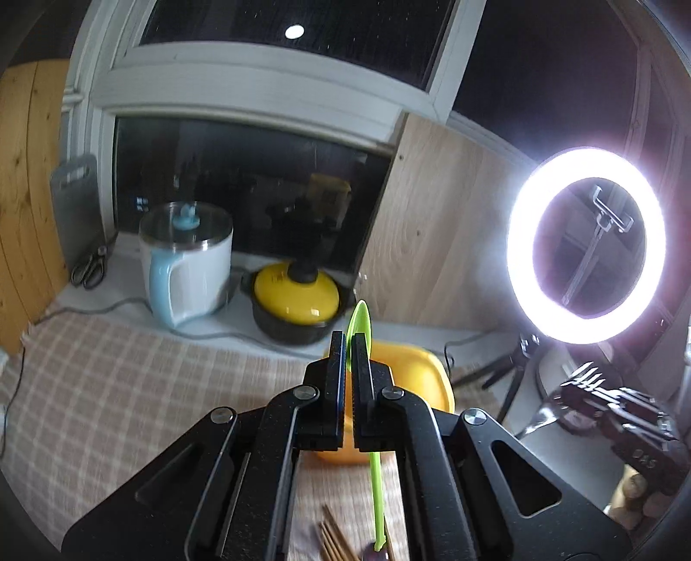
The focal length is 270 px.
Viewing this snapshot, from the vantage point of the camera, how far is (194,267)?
1.125ft

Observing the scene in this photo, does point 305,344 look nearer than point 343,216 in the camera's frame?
Yes

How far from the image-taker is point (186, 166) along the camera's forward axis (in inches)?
17.43

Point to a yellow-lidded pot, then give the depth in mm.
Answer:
(296, 302), 391 mm

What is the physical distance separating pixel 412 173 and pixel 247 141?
0.31m

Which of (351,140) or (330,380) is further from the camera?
(351,140)

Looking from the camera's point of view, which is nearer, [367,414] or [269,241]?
[367,414]

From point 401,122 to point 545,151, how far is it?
43.4cm

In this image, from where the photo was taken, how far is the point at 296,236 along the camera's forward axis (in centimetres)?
57.2

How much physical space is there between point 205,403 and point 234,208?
0.39 meters

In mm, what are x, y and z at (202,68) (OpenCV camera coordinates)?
(-241, -342, 295)

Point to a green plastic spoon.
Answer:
(374,487)

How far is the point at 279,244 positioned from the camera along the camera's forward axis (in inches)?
22.62

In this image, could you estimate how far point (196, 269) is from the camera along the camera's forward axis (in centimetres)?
34.7

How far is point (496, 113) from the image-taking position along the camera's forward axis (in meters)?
0.44

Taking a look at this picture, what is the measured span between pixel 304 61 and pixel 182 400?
1.756ft

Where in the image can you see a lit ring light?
(584, 245)

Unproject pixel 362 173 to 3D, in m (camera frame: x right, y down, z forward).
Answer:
(0.030, -0.201, 0.509)

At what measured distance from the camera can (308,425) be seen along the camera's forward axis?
6.8 centimetres

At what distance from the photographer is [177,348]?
0.34 metres
